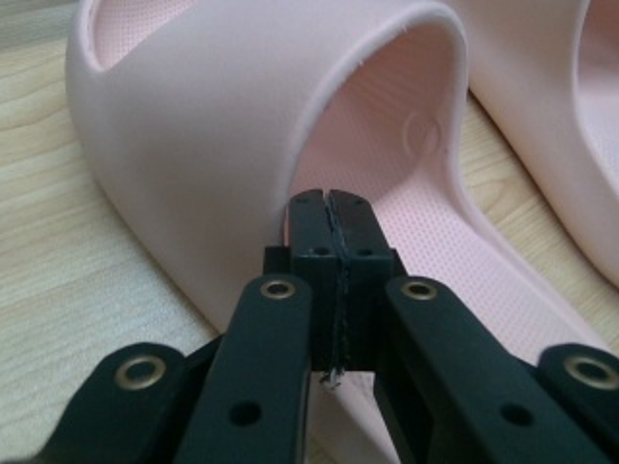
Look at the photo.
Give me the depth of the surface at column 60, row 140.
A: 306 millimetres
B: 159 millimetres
B
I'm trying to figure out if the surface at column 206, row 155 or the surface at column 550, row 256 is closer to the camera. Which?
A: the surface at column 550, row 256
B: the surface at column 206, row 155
B
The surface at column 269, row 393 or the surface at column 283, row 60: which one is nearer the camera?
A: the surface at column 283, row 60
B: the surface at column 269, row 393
B
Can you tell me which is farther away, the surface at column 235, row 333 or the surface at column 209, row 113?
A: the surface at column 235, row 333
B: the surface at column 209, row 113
B
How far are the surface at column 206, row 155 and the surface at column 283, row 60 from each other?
32 millimetres
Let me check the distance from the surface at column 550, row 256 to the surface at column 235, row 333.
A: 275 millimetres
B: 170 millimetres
B
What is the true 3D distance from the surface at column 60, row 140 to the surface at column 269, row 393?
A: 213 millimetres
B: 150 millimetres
B
